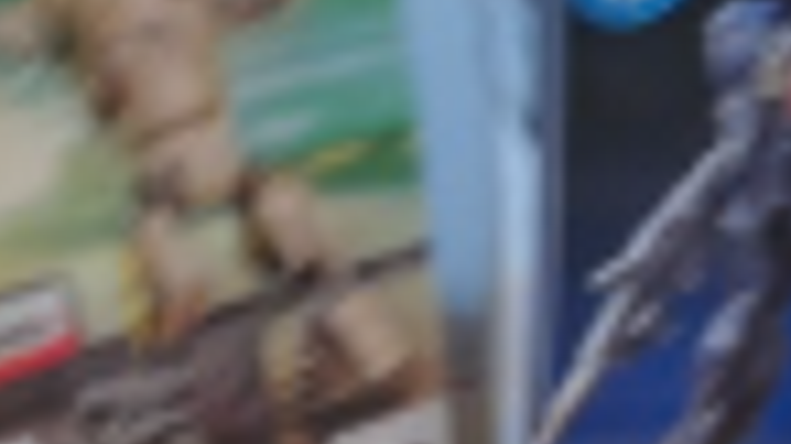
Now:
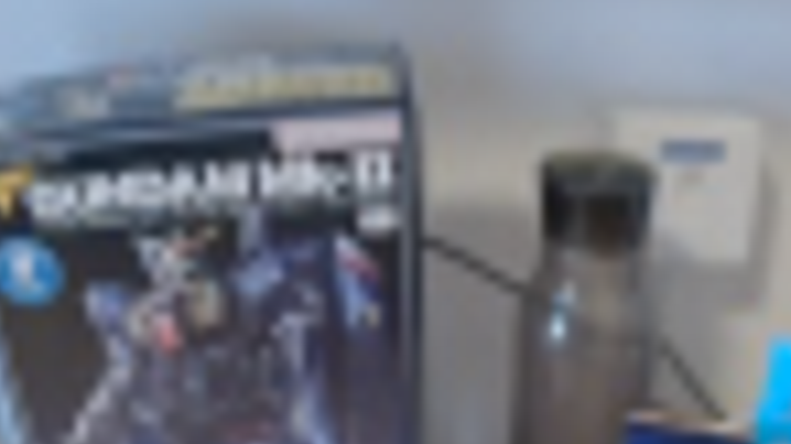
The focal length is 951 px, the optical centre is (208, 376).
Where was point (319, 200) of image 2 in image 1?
out of view
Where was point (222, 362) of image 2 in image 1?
out of view
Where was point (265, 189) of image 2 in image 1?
out of view
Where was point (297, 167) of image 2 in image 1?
out of view
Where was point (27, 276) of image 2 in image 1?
out of view
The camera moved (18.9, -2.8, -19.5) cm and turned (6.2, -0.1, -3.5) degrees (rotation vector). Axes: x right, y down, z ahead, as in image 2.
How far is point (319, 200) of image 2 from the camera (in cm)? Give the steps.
In image 1: out of view, so can't triangulate
Estimated depth ≈ 37.1 cm
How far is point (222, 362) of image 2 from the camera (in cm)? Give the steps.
In image 1: out of view, so can't triangulate
Estimated depth ≈ 42.2 cm
